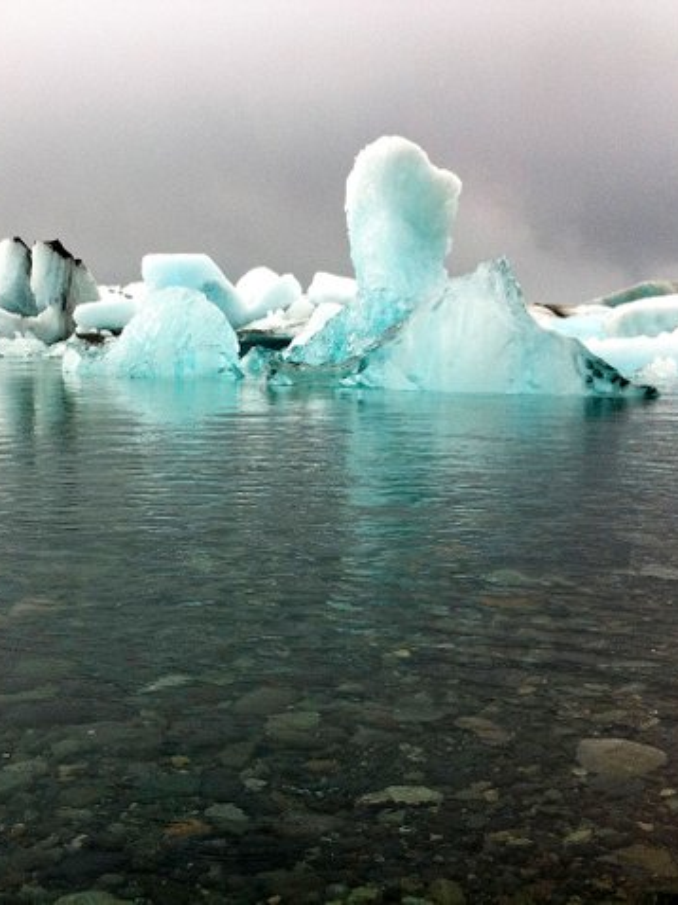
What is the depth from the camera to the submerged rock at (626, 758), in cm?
285.0
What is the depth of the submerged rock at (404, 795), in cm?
261.3
